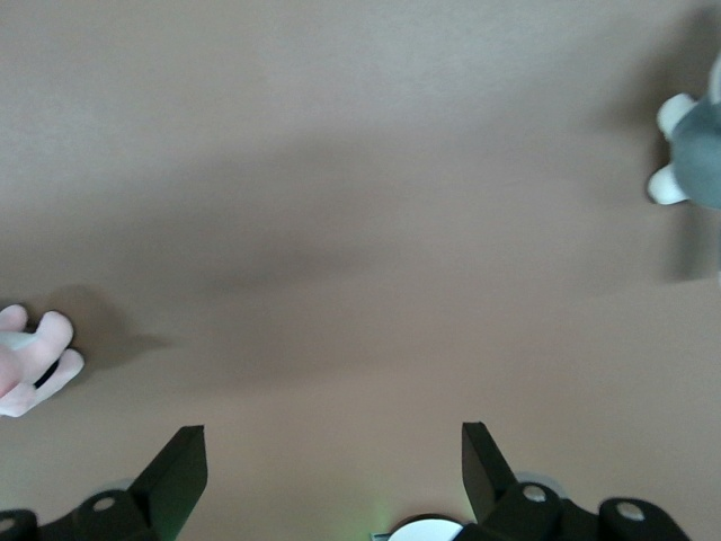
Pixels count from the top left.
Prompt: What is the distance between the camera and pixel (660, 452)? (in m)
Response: 0.614m

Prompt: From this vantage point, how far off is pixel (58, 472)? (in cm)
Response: 64.2cm

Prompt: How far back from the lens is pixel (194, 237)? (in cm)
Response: 50.5cm

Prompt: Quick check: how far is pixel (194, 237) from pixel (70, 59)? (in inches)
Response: 8.4in

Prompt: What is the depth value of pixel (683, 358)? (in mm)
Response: 555mm

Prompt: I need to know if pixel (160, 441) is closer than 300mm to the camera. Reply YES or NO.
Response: NO

